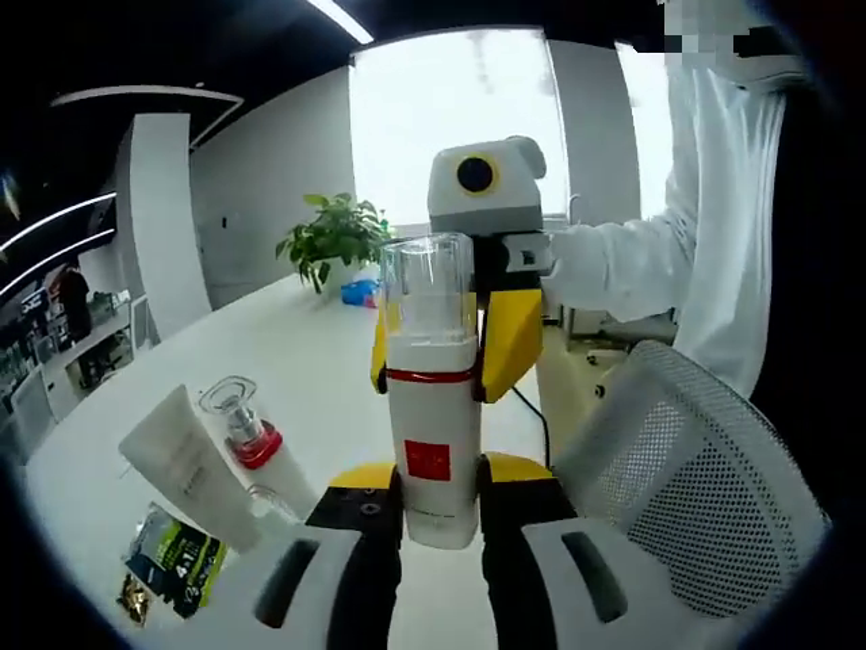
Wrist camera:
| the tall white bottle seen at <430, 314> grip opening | 26 mm |
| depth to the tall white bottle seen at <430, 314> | 84 mm |
